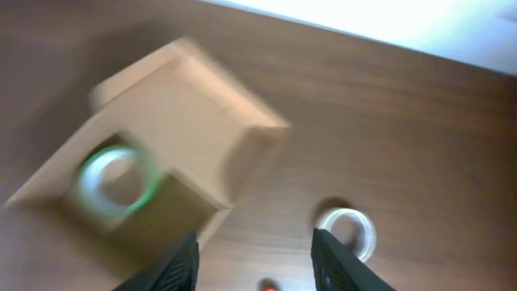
Must the jaws be moved left so they line up with the box at pixel (174, 108)? (Y/N) Y
how far forward along the gripper's axis is the box at pixel (174, 108) relative to the finger tips
Answer in centimeters. A rough figure will do. Use a full sentence. In the pointing direction, the distance still to close between the jaws and the box at pixel (174, 108) is 34 cm.
